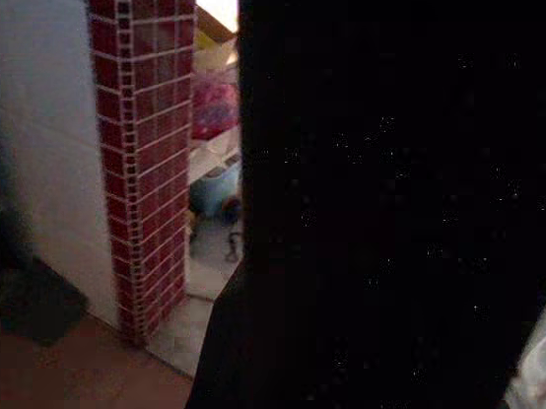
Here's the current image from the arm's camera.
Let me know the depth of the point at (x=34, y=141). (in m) 0.741
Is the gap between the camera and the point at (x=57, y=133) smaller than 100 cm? Yes
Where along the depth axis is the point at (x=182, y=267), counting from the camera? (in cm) 95.8
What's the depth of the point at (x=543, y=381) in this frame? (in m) 0.928
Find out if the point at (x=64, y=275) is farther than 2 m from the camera No
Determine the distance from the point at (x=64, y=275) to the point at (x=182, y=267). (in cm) 27.2
